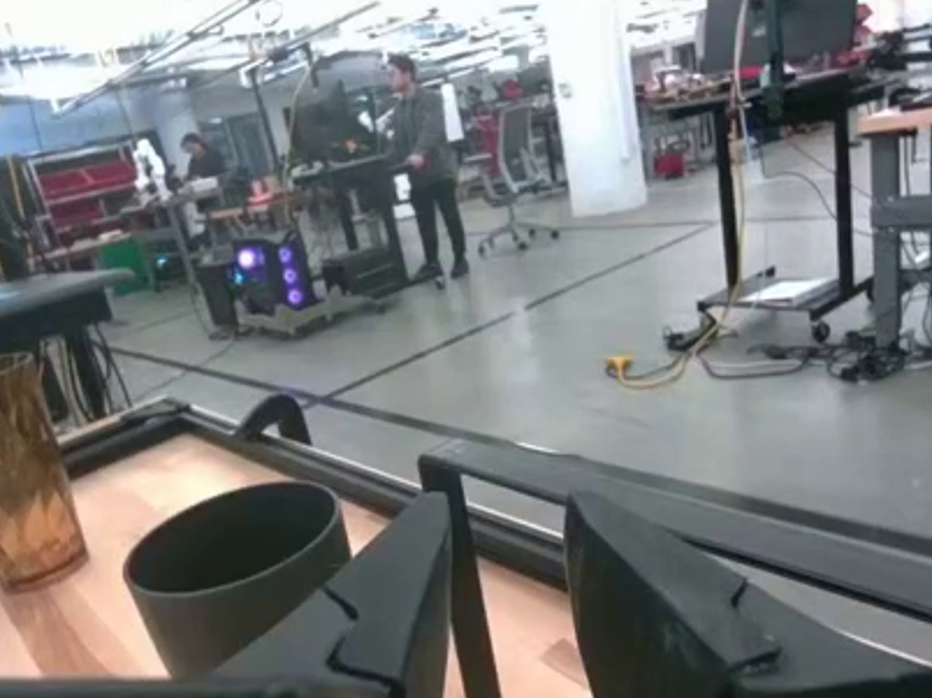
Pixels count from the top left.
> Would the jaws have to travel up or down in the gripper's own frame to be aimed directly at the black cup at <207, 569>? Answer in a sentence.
For pointing at the black cup at <207, 569>, the required vertical shift in the end effector's frame is down.
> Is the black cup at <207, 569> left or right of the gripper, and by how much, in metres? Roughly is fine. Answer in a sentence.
The side offset from the fingertips to the black cup at <207, 569> works out to 0.10m to the left.
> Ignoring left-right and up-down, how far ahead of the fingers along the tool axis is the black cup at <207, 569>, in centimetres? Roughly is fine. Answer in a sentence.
The axial distance from the jaws to the black cup at <207, 569> is 16cm.
